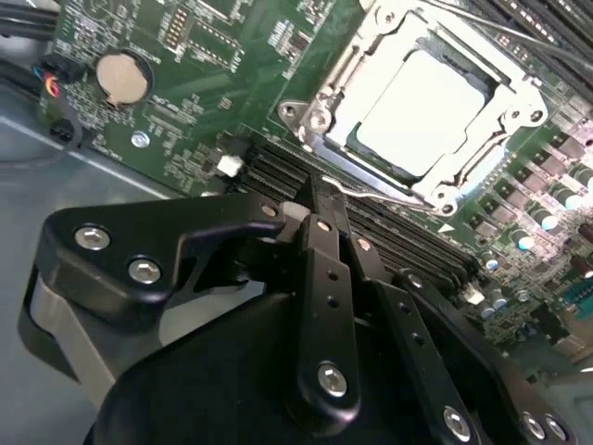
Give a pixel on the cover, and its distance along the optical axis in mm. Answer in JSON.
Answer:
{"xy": [477, 153], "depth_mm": 165}

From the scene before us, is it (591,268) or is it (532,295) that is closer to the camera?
(591,268)

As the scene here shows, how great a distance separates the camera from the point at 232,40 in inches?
5.75

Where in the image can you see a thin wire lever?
[371,197]

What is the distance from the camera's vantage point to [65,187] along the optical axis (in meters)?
0.149

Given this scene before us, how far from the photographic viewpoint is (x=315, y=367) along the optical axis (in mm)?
63

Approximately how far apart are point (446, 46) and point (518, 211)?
95 millimetres

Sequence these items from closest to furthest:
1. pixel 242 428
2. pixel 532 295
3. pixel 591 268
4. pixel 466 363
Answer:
pixel 242 428, pixel 466 363, pixel 591 268, pixel 532 295

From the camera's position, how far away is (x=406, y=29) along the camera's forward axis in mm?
137

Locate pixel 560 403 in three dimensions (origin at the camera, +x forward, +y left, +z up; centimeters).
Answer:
(18.3, -13.4, -9.2)

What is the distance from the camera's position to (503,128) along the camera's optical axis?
160 mm

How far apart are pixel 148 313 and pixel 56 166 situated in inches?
4.75

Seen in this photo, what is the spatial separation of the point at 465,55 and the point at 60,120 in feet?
0.566

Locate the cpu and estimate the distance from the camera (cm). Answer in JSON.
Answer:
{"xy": [422, 106], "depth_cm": 15.2}

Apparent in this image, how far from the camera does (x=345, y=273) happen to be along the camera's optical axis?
9.7 centimetres

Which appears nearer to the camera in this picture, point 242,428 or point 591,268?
point 242,428

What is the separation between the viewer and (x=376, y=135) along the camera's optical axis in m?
0.159

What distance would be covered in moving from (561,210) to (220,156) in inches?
6.87

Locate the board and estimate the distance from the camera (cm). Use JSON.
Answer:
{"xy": [205, 83], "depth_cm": 15.5}

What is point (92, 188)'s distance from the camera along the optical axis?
157mm

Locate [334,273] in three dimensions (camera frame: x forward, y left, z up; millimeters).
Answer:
(94, -10, -14)
